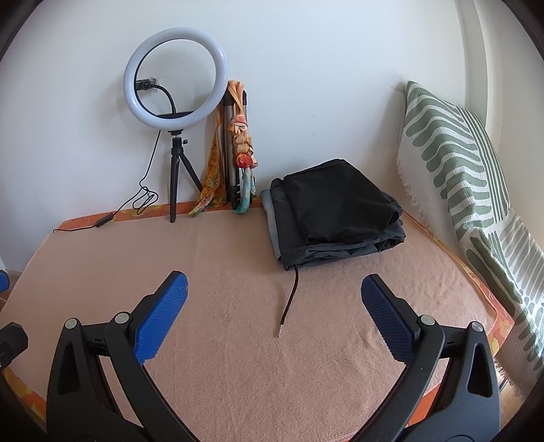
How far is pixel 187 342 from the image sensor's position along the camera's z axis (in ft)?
0.738

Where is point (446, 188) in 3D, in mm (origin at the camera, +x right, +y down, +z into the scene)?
(496, -81, 438)

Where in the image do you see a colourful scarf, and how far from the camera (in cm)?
(238, 143), 44.1 cm

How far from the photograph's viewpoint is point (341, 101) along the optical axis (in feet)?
1.725

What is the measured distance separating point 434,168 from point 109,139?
944mm

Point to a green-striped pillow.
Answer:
(455,170)

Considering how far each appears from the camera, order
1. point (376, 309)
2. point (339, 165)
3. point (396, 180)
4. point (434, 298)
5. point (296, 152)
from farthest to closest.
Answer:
point (396, 180), point (296, 152), point (339, 165), point (434, 298), point (376, 309)

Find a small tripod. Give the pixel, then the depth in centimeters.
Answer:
(175, 78), 40.6 centimeters

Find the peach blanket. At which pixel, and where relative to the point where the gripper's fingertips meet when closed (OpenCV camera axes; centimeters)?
[221,271], offset (-9.0, 5.9, 22.0)

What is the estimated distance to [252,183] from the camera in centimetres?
51.4

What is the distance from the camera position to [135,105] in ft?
1.158

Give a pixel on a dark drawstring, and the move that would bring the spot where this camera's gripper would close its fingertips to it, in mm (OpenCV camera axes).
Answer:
[290,299], offset (26, 86, 167)

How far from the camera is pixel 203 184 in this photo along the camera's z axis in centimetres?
56.7

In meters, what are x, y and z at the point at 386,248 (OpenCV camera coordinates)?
(0.216, 0.059, 0.351)

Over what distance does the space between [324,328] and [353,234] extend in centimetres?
15.2

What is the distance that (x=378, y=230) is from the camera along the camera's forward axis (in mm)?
311

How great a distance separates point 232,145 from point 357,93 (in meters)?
0.412

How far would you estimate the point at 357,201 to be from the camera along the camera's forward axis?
0.383m

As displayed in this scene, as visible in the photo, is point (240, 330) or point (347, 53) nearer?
point (240, 330)

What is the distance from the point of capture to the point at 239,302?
0.962 feet

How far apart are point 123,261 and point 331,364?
16.36 inches

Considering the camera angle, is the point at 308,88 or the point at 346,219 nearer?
the point at 346,219
